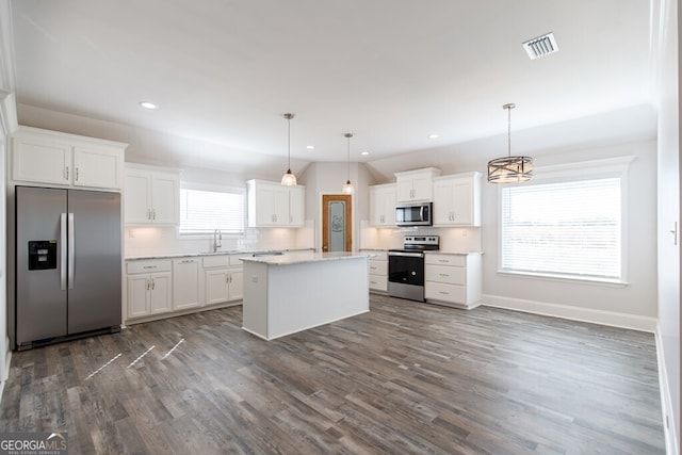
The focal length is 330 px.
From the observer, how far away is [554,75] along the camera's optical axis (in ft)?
10.2

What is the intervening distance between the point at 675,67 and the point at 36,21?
3893 millimetres

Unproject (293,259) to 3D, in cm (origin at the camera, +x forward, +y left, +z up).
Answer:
(421, 61, -41)

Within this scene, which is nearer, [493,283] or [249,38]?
[249,38]

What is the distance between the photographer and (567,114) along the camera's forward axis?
13.6ft

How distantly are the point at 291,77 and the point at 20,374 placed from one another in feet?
12.1

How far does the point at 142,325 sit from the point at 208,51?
377 centimetres

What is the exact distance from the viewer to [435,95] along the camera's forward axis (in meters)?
3.59

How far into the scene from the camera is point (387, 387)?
2.73 meters

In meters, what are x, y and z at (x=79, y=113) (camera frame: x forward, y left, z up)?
(3.98, 3.18, 1.39)

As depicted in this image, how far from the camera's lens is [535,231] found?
5277 millimetres

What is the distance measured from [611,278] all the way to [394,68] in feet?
14.0

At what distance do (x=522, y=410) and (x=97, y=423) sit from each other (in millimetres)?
2985

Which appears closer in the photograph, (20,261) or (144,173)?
(20,261)

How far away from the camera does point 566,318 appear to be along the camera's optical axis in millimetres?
4848

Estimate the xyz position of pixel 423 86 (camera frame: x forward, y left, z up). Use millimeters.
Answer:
(3387, -855, 1456)

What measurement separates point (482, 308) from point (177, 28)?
18.1ft

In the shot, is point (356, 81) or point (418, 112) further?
point (418, 112)

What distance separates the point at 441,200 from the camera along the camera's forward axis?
5992mm

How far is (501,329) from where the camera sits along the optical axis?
4.31 meters

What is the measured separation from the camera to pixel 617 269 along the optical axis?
4559 millimetres

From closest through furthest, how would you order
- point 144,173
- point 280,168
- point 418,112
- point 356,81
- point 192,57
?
point 192,57
point 356,81
point 418,112
point 144,173
point 280,168

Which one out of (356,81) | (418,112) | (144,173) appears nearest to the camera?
(356,81)
